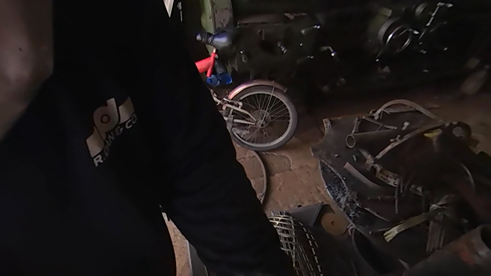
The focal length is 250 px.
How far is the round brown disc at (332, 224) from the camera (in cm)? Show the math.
Endpoints: (321, 224), (347, 224)
Actual size ≈ 8.6 cm
Size in pixels = 347 - 321 = 26 px
Distance = focal length * actual size / size in pixels = 250 * 8.6 / 26 = 82.7 cm
